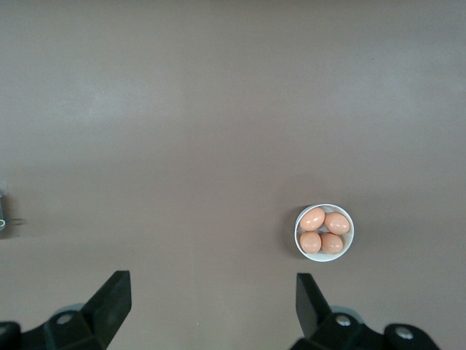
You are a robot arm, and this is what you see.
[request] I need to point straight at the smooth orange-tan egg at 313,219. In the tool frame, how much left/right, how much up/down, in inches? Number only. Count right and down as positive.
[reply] [6.7, 2.8]
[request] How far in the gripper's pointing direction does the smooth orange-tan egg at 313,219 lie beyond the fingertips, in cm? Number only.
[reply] 39.1
